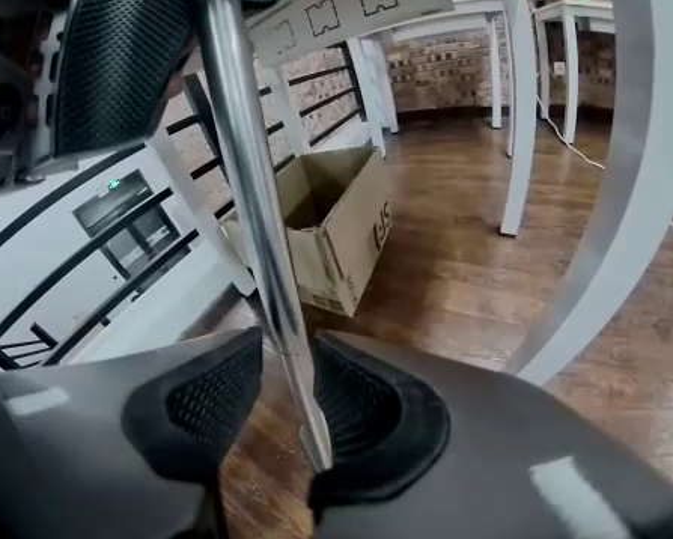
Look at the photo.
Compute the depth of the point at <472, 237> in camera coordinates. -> 27 inches.
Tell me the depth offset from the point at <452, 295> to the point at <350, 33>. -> -10 inches.
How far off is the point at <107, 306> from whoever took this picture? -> 19 inches.
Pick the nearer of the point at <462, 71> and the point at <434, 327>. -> The point at <434, 327>.
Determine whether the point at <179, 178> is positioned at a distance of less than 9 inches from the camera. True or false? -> False.
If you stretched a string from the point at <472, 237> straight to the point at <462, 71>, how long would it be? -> 58 inches.
